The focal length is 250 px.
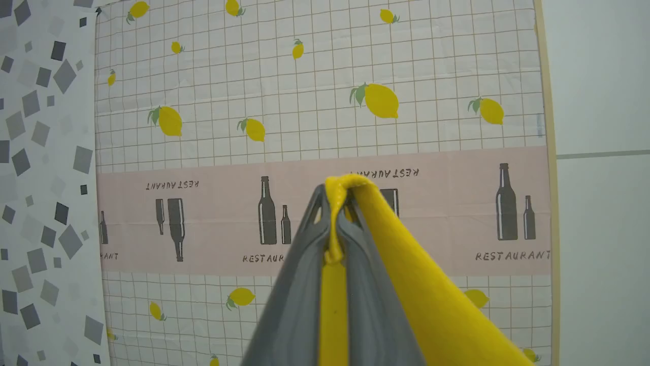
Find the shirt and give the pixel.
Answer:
(431,305)

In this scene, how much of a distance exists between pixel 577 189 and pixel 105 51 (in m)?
1.49

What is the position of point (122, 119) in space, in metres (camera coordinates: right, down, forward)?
(-0.608, -0.166, 0.725)

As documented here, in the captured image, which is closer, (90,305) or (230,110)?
(230,110)

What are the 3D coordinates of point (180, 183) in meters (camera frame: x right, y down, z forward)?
(-0.408, 0.027, 0.696)

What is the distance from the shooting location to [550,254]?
0.56 m

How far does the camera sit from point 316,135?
0.65 metres

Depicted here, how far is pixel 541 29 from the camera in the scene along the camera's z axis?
1.907 ft

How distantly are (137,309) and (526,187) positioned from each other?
1122 millimetres

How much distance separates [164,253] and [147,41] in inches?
24.92

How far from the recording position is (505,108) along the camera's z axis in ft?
1.92

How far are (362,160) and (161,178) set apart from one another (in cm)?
57.3

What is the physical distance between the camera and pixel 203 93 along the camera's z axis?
69.1 centimetres

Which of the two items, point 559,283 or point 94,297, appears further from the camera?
point 94,297

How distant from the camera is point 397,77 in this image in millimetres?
623

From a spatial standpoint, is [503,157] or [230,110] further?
[230,110]

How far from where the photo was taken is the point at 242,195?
67.0 cm

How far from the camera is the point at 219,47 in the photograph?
68.8cm
